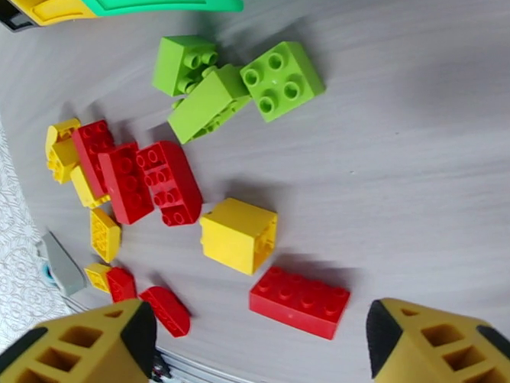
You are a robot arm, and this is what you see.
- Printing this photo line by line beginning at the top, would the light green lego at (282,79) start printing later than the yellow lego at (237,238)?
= no
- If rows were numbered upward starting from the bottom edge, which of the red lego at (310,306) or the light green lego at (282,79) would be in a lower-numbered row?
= the red lego
